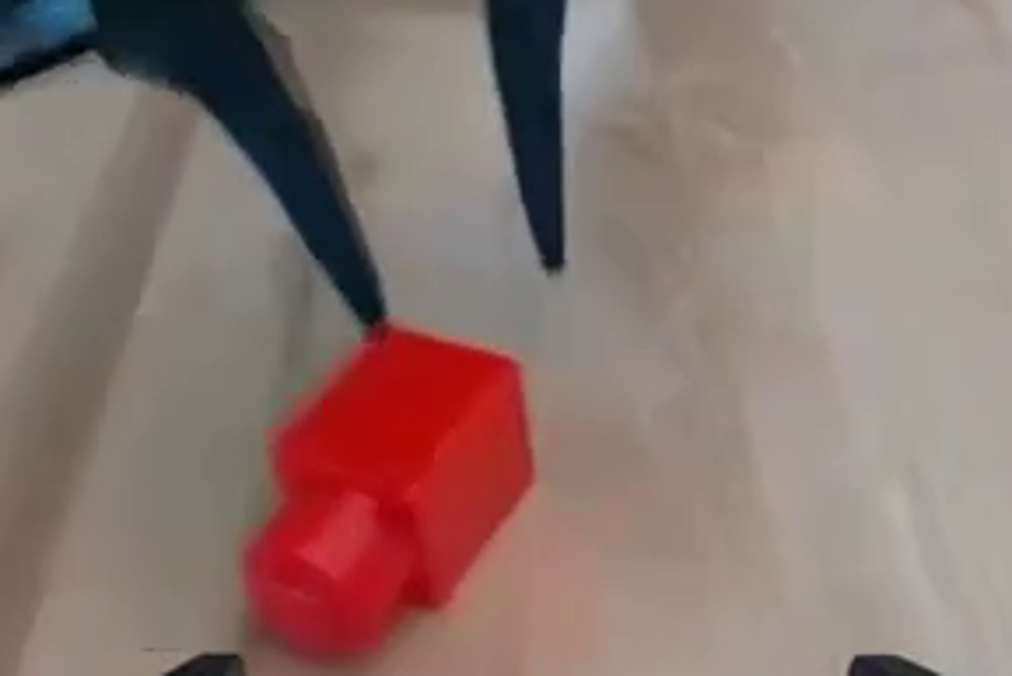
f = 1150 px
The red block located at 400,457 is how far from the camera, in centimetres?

19.2 centimetres

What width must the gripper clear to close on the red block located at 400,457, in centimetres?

4.0 centimetres

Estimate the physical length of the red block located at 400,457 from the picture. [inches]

2.5 inches

